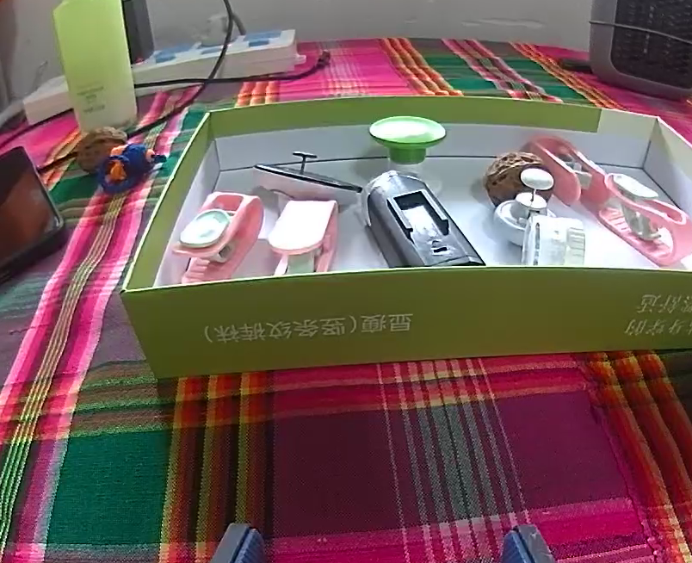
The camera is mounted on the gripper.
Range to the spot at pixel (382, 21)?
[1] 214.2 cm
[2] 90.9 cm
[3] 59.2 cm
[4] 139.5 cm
3
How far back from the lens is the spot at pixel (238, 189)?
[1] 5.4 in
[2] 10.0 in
2
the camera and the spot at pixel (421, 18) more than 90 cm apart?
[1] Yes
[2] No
2
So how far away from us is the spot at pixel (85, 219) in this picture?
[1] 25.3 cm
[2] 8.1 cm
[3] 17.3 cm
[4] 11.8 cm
1
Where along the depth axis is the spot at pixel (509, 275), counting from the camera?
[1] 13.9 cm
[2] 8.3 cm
1
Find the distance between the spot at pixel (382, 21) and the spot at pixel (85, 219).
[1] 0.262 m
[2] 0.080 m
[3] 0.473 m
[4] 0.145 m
3
